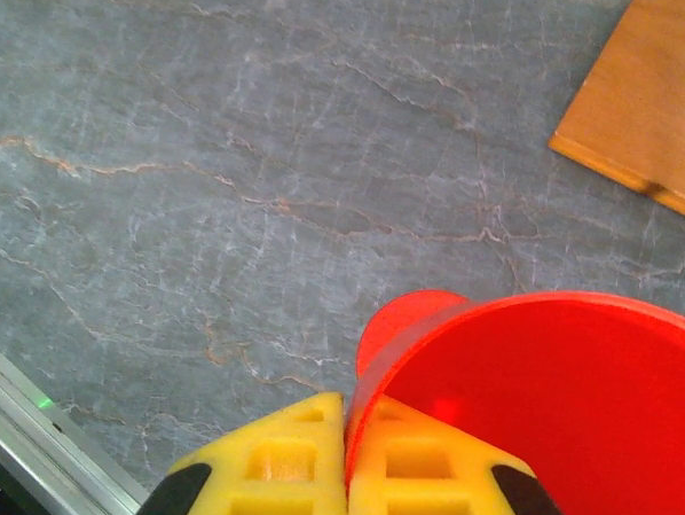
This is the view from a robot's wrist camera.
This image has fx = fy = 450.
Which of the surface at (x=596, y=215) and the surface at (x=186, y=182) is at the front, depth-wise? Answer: the surface at (x=596, y=215)
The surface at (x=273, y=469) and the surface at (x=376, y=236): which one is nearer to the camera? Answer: the surface at (x=273, y=469)
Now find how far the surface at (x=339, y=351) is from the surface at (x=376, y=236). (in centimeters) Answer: approximately 7.1 centimeters
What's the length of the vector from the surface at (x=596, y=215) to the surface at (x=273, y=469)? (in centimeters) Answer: approximately 24.1 centimeters
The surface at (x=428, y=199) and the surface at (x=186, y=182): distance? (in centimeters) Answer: approximately 15.7 centimeters
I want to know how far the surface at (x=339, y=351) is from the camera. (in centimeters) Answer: approximately 26.3 centimeters
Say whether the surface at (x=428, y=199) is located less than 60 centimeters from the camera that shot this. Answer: yes
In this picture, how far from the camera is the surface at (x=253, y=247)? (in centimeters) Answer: approximately 28.0 centimeters
